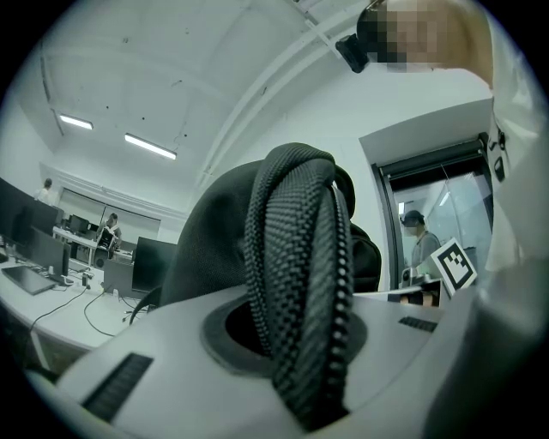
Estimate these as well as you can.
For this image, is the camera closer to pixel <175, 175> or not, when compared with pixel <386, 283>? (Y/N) N.
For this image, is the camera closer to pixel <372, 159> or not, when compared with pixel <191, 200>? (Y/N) Y.
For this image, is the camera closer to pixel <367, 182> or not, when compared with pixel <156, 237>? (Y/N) Y.
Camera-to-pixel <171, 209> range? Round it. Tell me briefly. Maybe 260 centimetres.
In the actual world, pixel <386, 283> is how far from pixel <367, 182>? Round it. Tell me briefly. Around 41 centimetres, point to point.
